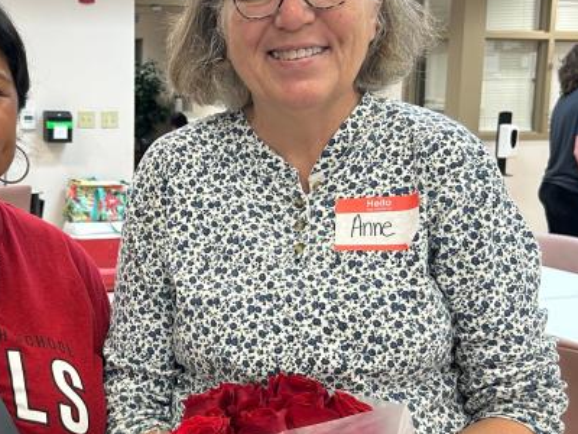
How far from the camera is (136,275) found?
1.14 m

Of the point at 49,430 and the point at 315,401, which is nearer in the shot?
the point at 315,401

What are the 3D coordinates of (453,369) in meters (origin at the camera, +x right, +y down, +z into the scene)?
(0.21, 0.20, 1.19)

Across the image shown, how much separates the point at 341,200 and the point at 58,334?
1.34 feet

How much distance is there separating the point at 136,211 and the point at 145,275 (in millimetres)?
95

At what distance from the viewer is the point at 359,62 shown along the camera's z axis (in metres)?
1.20

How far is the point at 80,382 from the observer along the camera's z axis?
1.13 m

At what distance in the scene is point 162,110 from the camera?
906cm

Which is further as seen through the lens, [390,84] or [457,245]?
[390,84]

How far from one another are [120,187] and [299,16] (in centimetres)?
565

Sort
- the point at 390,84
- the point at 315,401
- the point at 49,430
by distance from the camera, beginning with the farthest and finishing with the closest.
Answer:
the point at 390,84 → the point at 49,430 → the point at 315,401

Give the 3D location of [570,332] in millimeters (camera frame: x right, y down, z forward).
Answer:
(883, 375, 3034)

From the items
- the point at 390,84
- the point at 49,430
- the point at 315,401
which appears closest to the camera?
the point at 315,401

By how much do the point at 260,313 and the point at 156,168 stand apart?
0.25 m

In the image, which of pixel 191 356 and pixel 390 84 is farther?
pixel 390 84

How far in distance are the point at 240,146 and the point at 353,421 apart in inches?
19.9

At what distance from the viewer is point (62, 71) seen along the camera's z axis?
660 centimetres

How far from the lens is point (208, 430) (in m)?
0.83

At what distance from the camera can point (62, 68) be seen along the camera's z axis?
6.60 metres

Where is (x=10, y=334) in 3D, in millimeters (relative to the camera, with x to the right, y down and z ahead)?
(-357, 152, 1097)

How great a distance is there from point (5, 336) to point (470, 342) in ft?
1.92

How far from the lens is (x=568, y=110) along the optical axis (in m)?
5.85

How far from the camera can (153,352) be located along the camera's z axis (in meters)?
1.12
